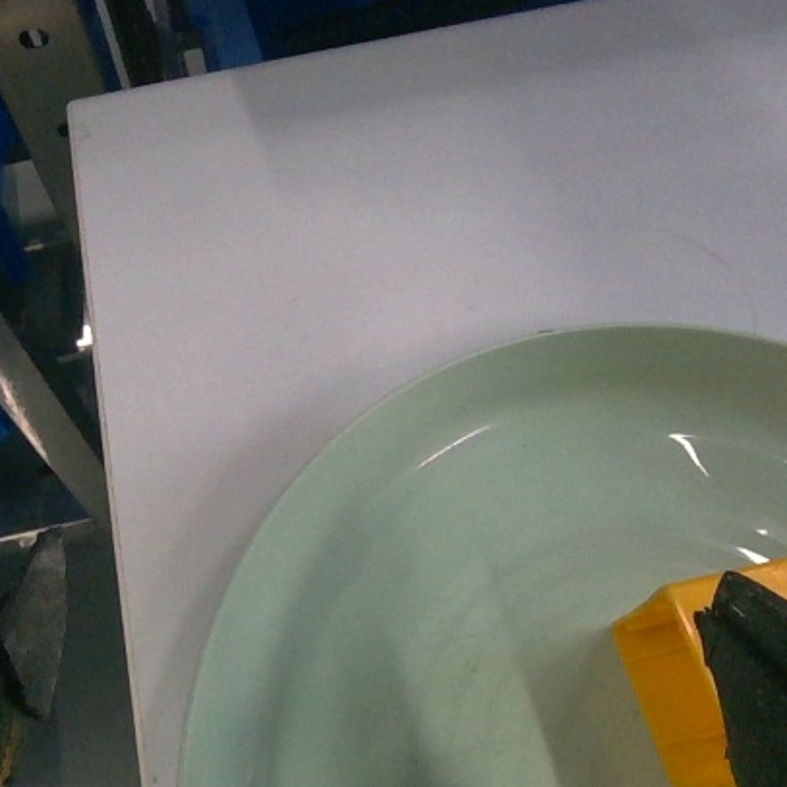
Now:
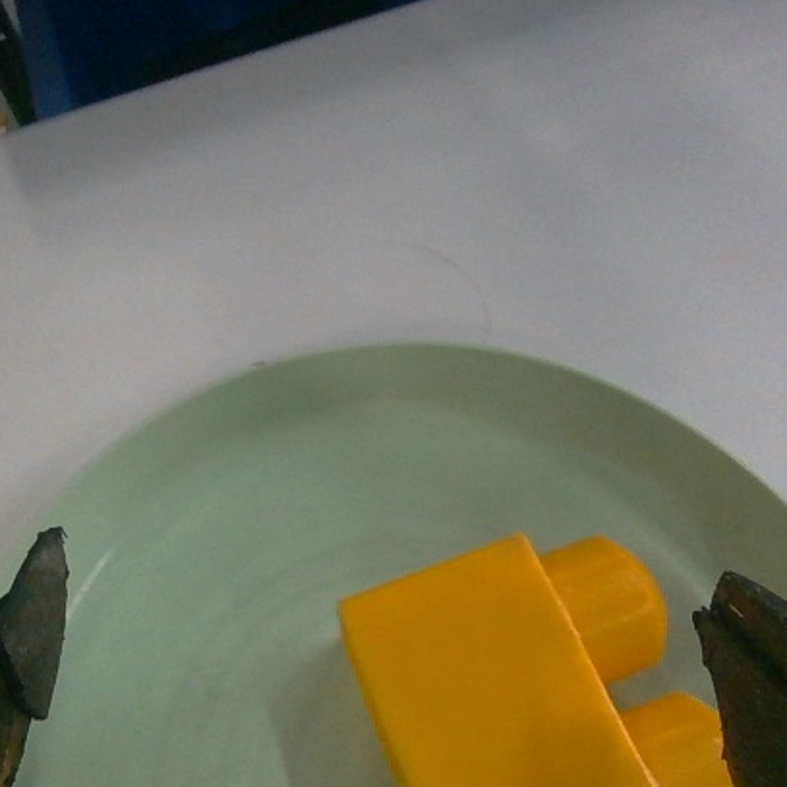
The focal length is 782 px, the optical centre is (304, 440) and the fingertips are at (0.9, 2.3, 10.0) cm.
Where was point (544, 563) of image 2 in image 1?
out of view
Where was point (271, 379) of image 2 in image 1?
[537, 352]
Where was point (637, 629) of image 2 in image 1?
out of view
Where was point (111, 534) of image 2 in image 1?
[363, 492]
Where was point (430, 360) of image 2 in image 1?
[718, 349]
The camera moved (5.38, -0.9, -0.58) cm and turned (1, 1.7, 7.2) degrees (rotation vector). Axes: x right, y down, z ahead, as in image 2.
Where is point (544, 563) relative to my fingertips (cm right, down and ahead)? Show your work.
In image 1: out of view, so can't triangulate
Estimated depth ≈ 14.4 cm
Right of the camera = (x - centre x) × depth / focal length = (544 - 304) × 14.4 / 782 = 4.4 cm
Down from the camera = (y - centre y) × depth / focal length = (563 - 440) × 14.4 / 782 = 2.3 cm
From the fingertips = (right, down, depth) - fingertips = (4.4, 2.3, 14.4) - (0.9, 2.3, 10.0) = (3.5, 0.0, 4.4) cm
If I closed now, would that point be between the fingertips? no
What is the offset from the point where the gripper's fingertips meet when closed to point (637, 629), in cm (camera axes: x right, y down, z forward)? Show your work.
In image 1: out of view, so can't triangulate
Estimated depth ≈ 13.9 cm
Right of the camera = (x - centre x) × depth / focal length = (637 - 304) × 13.9 / 782 = 5.9 cm
Down from the camera = (y - centre y) × depth / focal length = (629 - 440) × 13.9 / 782 = 3.4 cm
From the fingertips = (right, down, depth) - fingertips = (5.9, 3.4, 13.9) - (0.9, 2.3, 10.0) = (5.0, 1.1, 3.9) cm
If I closed now, would that point be between the fingertips? no
